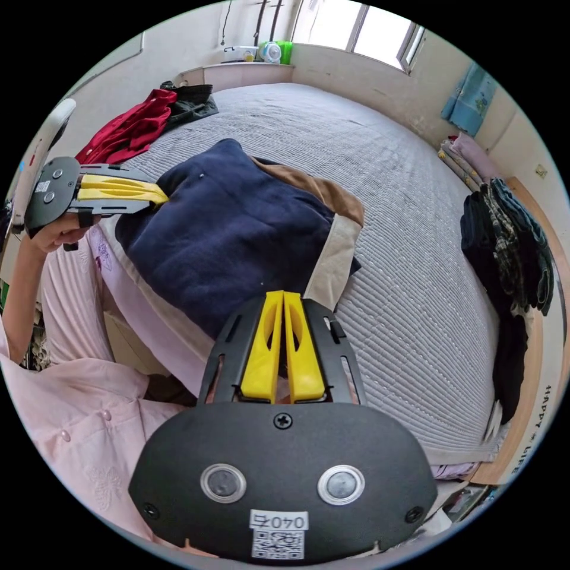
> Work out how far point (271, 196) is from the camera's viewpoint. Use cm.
approx. 17.2 cm
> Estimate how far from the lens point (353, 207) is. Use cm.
approx. 17.0 cm
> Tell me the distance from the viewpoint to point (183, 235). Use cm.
approx. 14.9 cm
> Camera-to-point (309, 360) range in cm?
approx. 7.1 cm
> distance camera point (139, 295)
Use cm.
approx. 17.1 cm
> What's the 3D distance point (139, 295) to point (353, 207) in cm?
approx. 29.2 cm
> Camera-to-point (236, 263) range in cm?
approx. 15.2 cm
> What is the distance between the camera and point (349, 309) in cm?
approx. 19.3 cm
